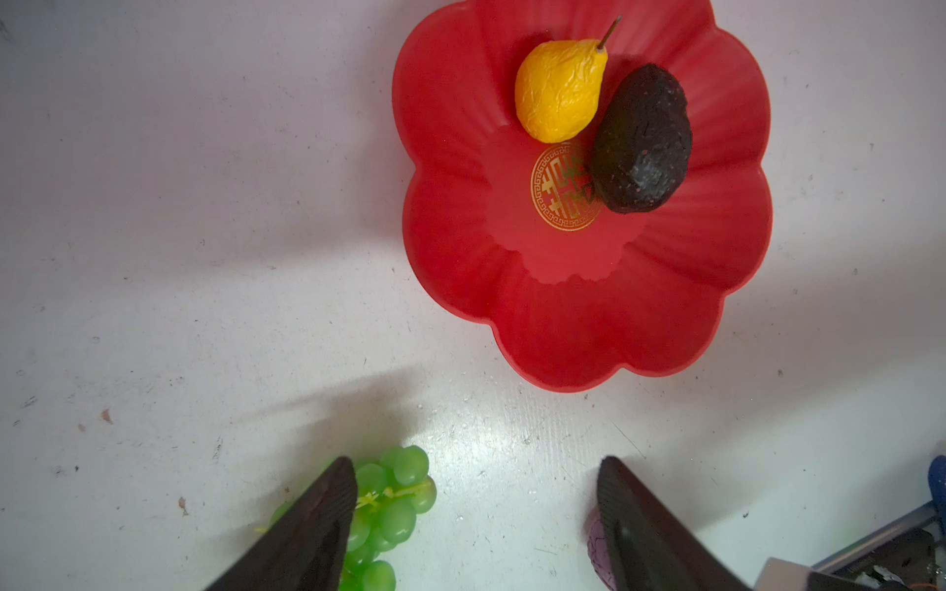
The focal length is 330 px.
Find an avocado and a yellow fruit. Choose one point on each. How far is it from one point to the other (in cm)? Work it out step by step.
Avocado: pixel (642, 148), depth ≈ 19.4 cm
Yellow fruit: pixel (559, 75), depth ≈ 18.5 cm
Difference across the image ≈ 6.2 cm
Depth difference = 19.4 - 18.5 = 0.9 cm
Total distance = sqrt(difference across the image^2 + depth difference^2) = sqrt(6.2^2 + 0.9^2) = 6.3 cm
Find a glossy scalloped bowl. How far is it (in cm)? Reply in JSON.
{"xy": [602, 298], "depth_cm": 24.6}
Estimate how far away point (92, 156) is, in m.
0.180
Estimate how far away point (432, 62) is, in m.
0.175
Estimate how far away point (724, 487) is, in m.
0.290
